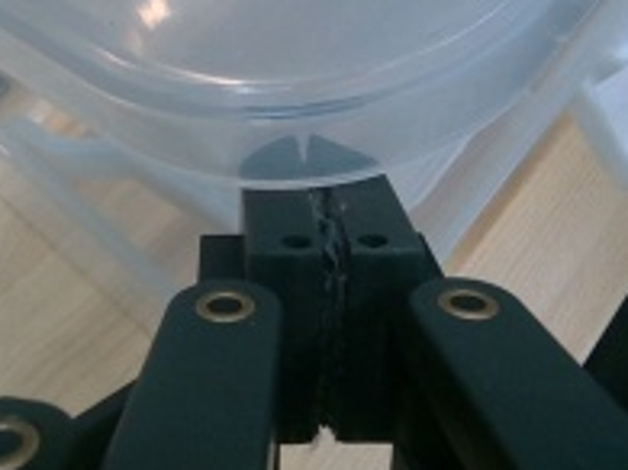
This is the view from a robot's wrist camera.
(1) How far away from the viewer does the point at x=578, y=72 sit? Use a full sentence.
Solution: From the viewpoint of this photo, the point at x=578, y=72 is 20.2 centimeters away.
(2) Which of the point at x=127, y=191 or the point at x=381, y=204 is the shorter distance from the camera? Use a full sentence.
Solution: Depth-wise, of the point at x=127, y=191 and the point at x=381, y=204, the nearer is the point at x=381, y=204.
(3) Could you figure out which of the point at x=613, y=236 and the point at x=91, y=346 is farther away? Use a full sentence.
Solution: Between the point at x=613, y=236 and the point at x=91, y=346, the more distant from the lens is the point at x=613, y=236.
